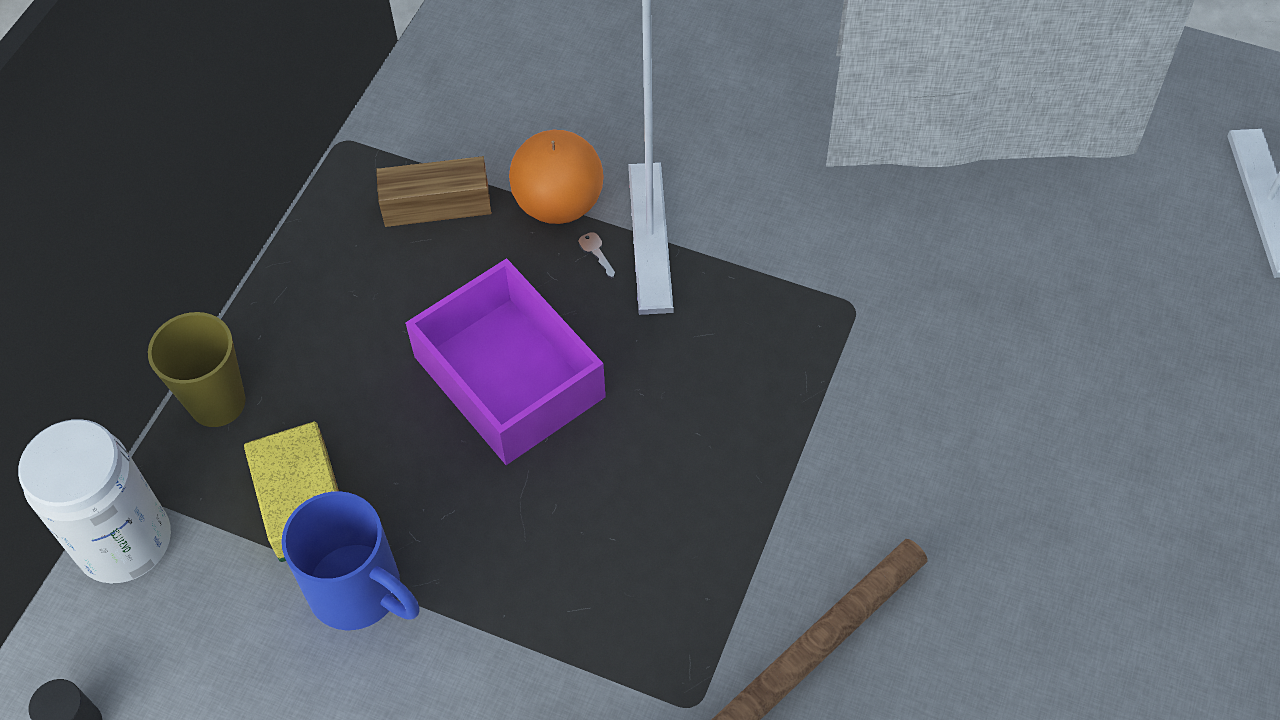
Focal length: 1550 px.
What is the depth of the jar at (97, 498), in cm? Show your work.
Actual size ≈ 7.6 cm
Edges: (53, 534), (137, 468)
Size in the image = √((137 - 53)² + (534 - 468)²) = 107 px
Depth = focal length × actual size / size in the image = 1550 × 7.6 / 107 = 110.1 cm
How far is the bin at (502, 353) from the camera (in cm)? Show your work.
Actual size ≈ 14.7 cm
Edges: (452, 293), (563, 425)
Size in the image = √((563 - 452)² + (425 - 293)²) = 172 px
Depth = focal length × actual size / size in the image = 1550 × 14.7 / 172 = 132.5 cm
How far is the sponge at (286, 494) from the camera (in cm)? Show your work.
Actual size ≈ 6.1 cm
Edges: (259, 503), (335, 480)
Size in the image = √((335 - 259)² + (503 - 480)²) = 79 px
Depth = focal length × actual size / size in the image = 1550 × 6.1 / 79 = 119.7 cm
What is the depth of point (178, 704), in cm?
117.3
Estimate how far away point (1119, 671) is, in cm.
117.6
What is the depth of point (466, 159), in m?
1.391
